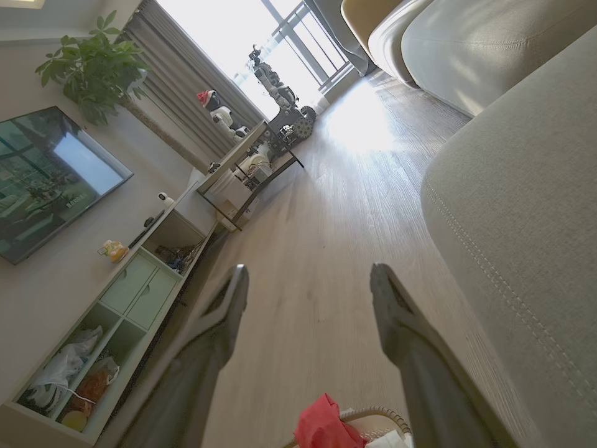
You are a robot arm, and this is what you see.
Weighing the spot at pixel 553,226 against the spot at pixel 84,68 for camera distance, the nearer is the spot at pixel 553,226.
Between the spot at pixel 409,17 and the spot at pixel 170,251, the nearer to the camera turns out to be the spot at pixel 409,17.
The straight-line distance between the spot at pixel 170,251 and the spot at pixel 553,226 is 248 centimeters.
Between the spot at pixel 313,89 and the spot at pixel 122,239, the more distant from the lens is the spot at pixel 313,89.
